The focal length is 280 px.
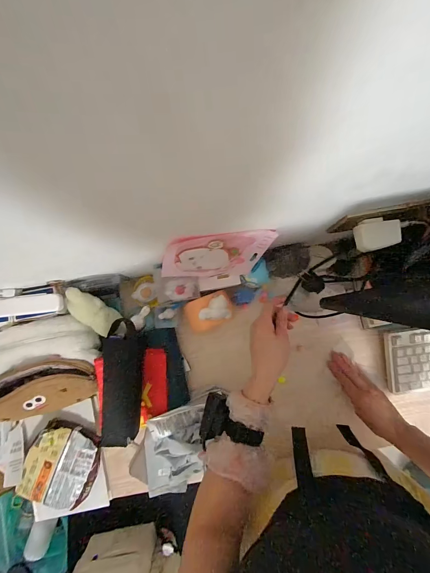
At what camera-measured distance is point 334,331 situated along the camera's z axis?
634 millimetres

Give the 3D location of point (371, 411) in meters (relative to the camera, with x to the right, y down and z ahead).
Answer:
(0.307, 0.246, 0.556)

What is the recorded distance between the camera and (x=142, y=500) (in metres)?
0.848

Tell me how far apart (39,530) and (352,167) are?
1589mm

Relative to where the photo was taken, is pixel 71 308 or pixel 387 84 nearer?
pixel 71 308

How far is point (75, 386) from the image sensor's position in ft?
1.784

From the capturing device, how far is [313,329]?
64.8 cm

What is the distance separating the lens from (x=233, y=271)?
0.530 m

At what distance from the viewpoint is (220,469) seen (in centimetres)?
40.8

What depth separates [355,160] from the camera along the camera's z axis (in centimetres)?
73.7

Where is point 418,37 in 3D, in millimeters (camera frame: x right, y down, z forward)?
(401, -492, 559)

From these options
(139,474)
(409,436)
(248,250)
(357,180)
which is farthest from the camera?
(357,180)

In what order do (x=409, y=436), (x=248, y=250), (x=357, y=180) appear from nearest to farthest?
(x=248, y=250)
(x=409, y=436)
(x=357, y=180)

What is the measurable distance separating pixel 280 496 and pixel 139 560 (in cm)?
60.6

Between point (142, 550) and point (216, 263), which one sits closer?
point (216, 263)

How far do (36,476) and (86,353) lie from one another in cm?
24.9

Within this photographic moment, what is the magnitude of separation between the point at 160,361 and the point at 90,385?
0.143 metres

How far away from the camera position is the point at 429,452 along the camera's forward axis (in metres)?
0.489

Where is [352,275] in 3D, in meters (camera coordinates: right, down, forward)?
(0.282, -0.023, 0.584)

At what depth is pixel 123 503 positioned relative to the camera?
0.836 m

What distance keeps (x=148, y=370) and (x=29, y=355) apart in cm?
21.6

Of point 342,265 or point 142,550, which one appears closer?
point 342,265

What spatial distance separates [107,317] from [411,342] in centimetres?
59.9
